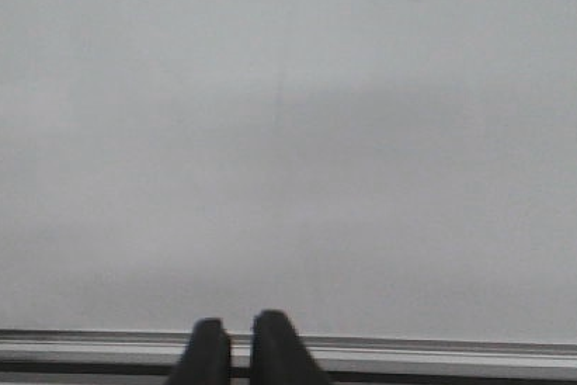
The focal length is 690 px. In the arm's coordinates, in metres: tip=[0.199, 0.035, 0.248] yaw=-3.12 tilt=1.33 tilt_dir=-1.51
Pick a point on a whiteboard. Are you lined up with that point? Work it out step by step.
Whiteboard: pixel (365, 96)
Spot straight below the gripper: (248, 366)
Offset right in the image ≈ 0.038 m
Offset up in the image ≈ 0.116 m
Image right, in the arm's axes = (cos(yaw), sin(yaw)) = (cos(-3.12), sin(-3.12)) = (-1.000, -0.022)
Image up, in the arm's axes = (-sin(yaw), cos(yaw)) = (0.022, -1.000)
Move = offset right × image right + offset up × image up = 0.038 × (-1.000, -0.022) + 0.116 × (0.022, -1.000) = (-0.035, -0.117) m
Goal = tip + move = (0.199, 0.035) + (-0.035, -0.117) = (0.164, -0.082) m
Length of the move = √((-0.035)² + (-0.117)²) = 0.122 m
Lined up (within 0.02 m)? 0.122 ≥ 0.02, so no
